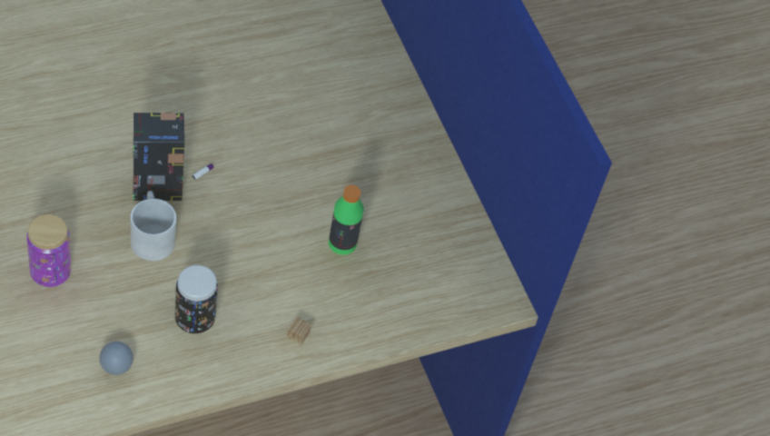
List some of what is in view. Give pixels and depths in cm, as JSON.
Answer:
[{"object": "jar", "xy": [49, 250], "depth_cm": 273.0}, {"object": "mug", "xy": [153, 229], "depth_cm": 291.3}]

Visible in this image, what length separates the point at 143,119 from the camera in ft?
9.323

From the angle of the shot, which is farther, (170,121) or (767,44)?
(767,44)

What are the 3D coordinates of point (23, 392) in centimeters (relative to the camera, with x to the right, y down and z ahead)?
(-60.0, 29.0, 269.4)

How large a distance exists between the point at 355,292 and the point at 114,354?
453 millimetres

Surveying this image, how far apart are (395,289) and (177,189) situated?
17.05 inches

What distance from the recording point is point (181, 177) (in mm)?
2905

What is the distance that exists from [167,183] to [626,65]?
1.677 meters

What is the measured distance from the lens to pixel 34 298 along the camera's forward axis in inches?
110.34

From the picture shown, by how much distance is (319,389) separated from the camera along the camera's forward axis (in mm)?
3533

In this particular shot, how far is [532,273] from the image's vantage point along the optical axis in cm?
289.3

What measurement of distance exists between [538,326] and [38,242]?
894mm

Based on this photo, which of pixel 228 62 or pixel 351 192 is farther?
pixel 228 62

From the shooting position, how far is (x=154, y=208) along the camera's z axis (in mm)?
2880

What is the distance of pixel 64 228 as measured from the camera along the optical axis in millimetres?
2739

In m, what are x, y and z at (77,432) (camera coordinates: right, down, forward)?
(-0.504, 0.352, 2.664)

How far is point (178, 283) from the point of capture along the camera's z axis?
2.718 meters
